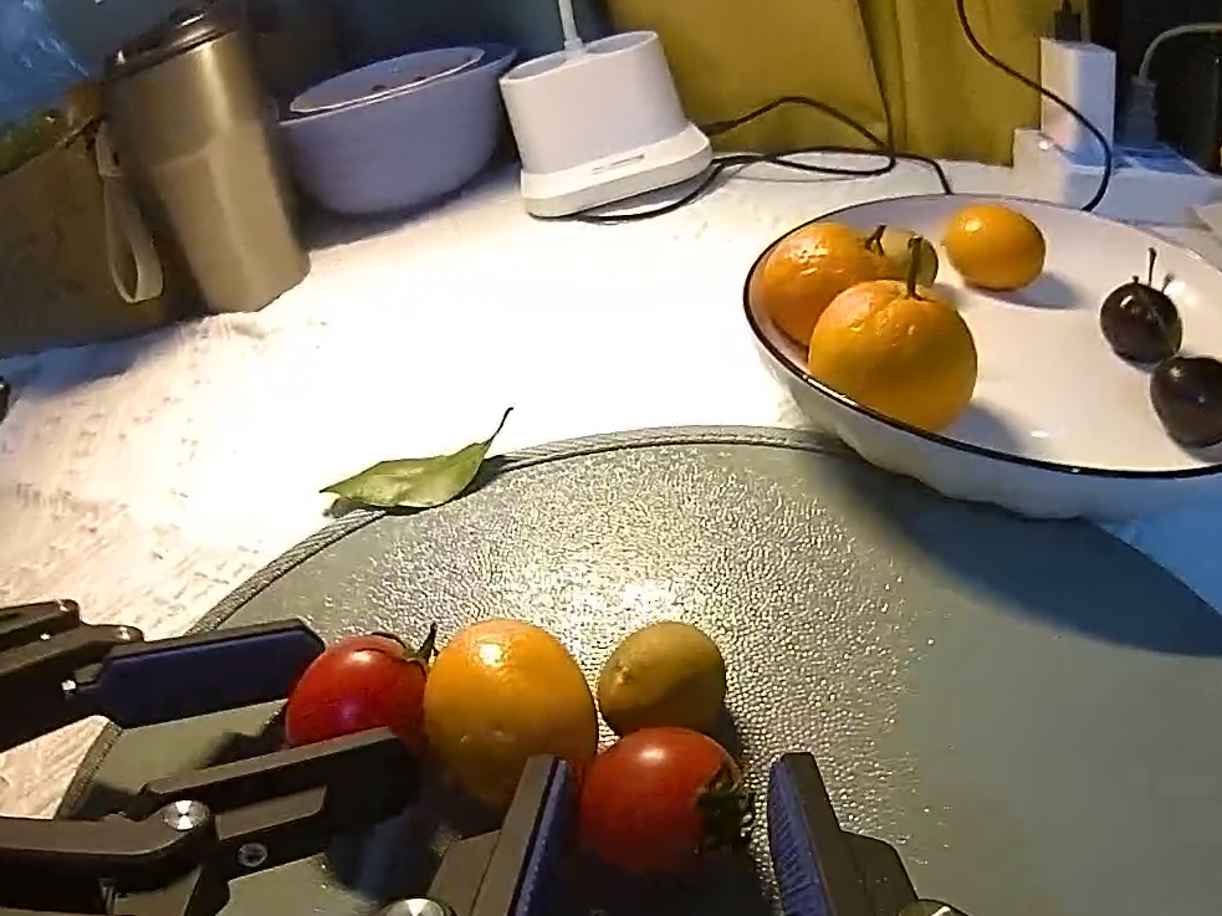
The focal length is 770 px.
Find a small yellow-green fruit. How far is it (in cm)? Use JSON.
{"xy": [663, 679], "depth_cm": 14.0}
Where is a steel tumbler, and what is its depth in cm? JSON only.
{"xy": [203, 160], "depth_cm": 27.6}
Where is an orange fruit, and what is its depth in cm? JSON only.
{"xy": [510, 707], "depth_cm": 13.1}
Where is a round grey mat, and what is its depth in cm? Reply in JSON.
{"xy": [1054, 707], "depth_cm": 14.2}
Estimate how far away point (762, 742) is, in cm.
14.9
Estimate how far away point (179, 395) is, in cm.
29.6
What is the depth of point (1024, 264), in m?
0.23
